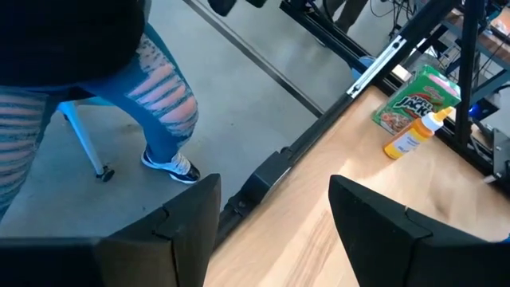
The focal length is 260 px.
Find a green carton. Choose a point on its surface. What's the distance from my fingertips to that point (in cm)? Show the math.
Where the fingertips would meet: at (278, 186), depth: about 10.9 cm
Green carton: at (415, 100), depth: about 44.2 cm
Forward = object depth - fingertip depth = 44.2 - 10.9 = 33.3 cm
Right of the fingertips: about 26.8 cm
Down from the fingertips: about -9.0 cm
Straight-line distance = sqrt(forward^2 + right^2 + down^2) = sqrt(33.3^2 + 26.8^2 + (-9.0)^2) = 43.7 cm
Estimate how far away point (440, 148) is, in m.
0.536
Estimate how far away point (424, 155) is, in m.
0.499
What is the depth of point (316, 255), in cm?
30.1
